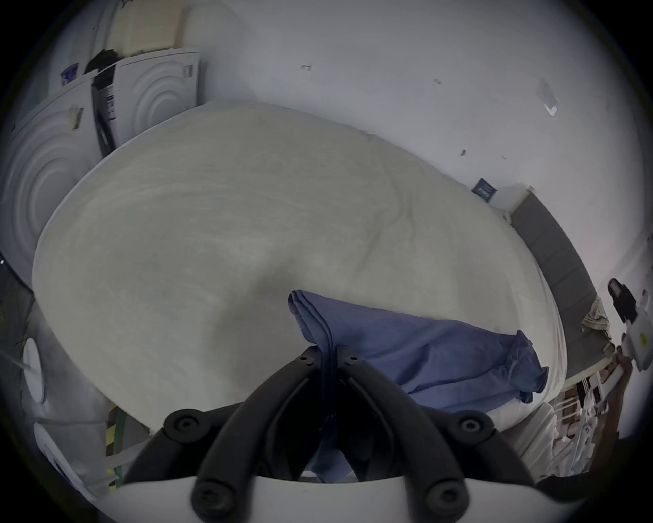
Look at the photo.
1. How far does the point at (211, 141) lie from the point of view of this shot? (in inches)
15.8 in.
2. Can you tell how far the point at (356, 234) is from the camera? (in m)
0.342 m.
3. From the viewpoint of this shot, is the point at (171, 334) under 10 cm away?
Nope.
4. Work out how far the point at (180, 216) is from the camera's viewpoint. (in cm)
25.2 cm.
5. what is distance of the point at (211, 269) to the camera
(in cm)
22.7 cm.
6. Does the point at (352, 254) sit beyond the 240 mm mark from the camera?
Yep.
